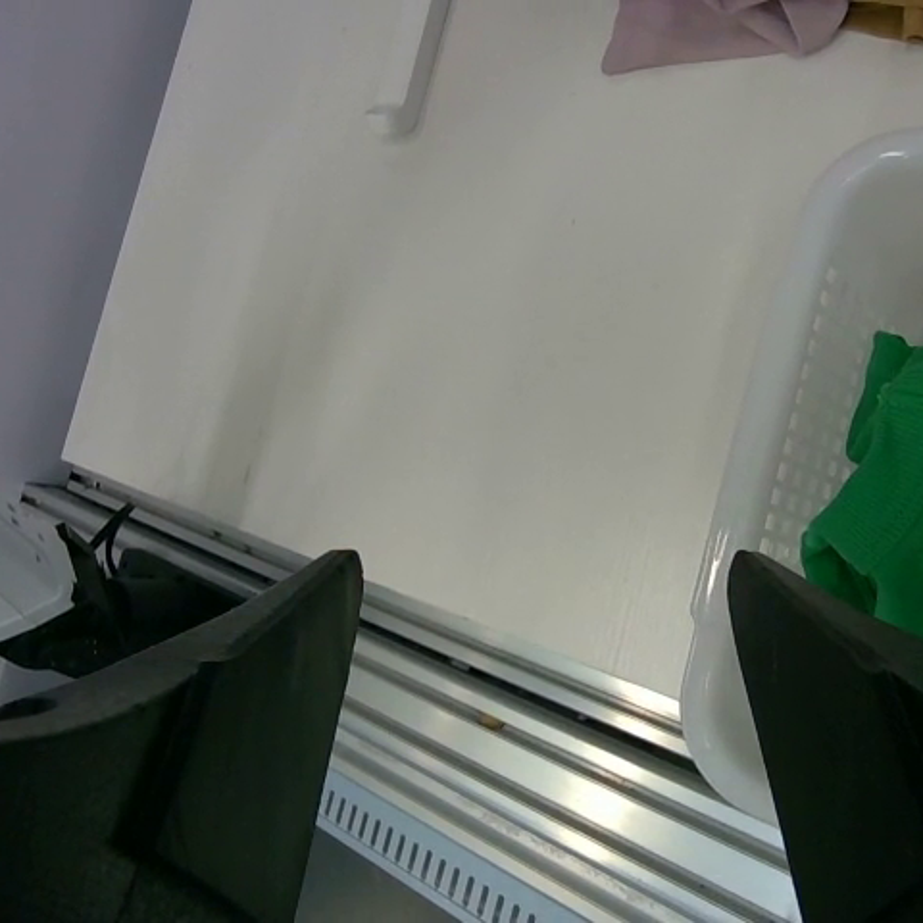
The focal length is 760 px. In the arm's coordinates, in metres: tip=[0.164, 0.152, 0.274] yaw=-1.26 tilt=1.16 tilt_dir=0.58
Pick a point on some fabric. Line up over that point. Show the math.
Fabric: at (656, 33)
Where the gripper would land: (821, 605)
Error right in the picture ≈ -0.069 m
Error up in the picture ≈ 0.354 m
Picture right, in the arm's axes = (cos(yaw), sin(yaw)) = (cos(-1.26), sin(-1.26)) = (0.306, -0.952)
Picture up, in the arm's axes = (-sin(yaw), cos(yaw)) = (0.952, 0.306)
Move = error right × picture right + error up × picture up = -0.069 × (0.306, -0.952) + 0.354 × (0.952, 0.306) = (0.316, 0.174) m
Target = tip + move = (0.164, 0.152) + (0.316, 0.174) = (0.480, 0.326) m
Distance to move = √(0.316² + 0.174²) = 0.361 m
Lined up to begin with (within 0.02 m)? 0.361 ≥ 0.02, so no
